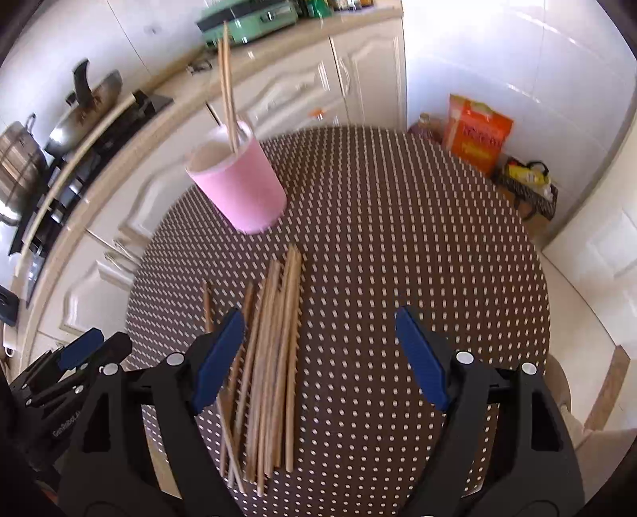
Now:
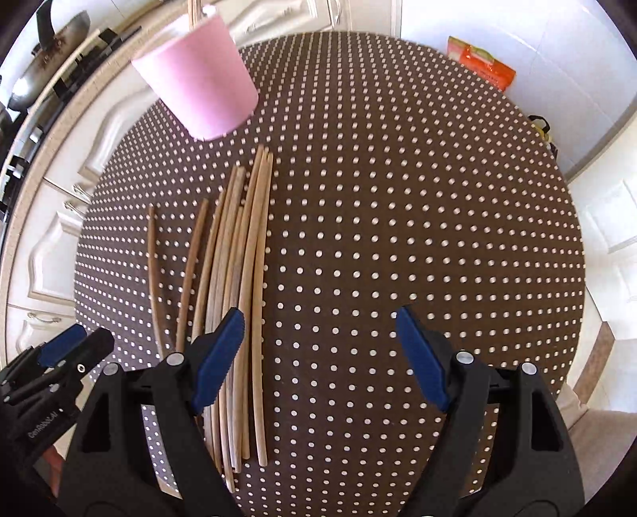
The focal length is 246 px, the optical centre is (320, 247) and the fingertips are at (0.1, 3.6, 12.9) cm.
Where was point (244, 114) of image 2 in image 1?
[276, 214]
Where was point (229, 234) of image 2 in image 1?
[272, 311]
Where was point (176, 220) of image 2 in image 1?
[227, 296]
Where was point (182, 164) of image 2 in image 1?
[228, 250]
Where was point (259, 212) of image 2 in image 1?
[293, 297]
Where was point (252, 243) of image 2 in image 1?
[288, 318]
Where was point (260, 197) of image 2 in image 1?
[293, 285]
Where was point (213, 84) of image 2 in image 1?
[253, 196]
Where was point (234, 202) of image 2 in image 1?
[273, 287]
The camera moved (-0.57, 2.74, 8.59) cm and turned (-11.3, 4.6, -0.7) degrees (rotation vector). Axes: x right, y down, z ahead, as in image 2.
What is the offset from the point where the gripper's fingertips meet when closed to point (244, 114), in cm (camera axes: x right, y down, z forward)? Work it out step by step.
Same point in image 1: (276, 214)
Lens distortion: too large to triangulate
Estimated depth ≈ 20.6 cm
Right of the camera ≈ -7.3 cm
Down from the camera ≈ -13.0 cm
Offset = (right, down, depth) - fingertips = (-7.3, -13.0, 20.6) - (0.1, 3.6, 12.9) = (-7.4, -16.6, 7.7) cm
Between the fingers? no
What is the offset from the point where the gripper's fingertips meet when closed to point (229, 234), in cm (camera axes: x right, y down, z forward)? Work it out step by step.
Same point in image 1: (272, 311)
Lens distortion: too large to triangulate
Estimated depth ≈ 18.0 cm
Right of the camera ≈ -6.9 cm
Down from the camera ≈ -1.1 cm
Offset = (right, down, depth) - fingertips = (-6.9, -1.1, 18.0) - (0.1, 3.6, 12.9) = (-7.0, -4.7, 5.1) cm
Between the fingers? no
